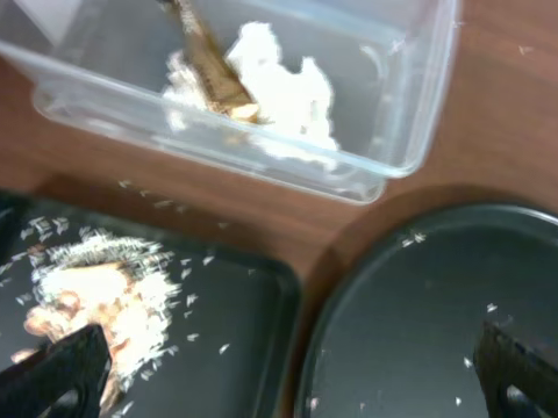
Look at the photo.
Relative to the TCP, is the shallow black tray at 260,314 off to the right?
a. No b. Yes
a
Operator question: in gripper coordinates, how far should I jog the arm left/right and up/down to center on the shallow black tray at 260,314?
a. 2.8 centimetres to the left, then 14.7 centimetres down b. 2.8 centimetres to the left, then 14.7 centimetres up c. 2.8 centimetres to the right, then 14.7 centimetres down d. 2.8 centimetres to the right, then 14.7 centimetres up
a
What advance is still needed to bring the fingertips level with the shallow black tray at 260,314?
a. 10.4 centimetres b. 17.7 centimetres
b
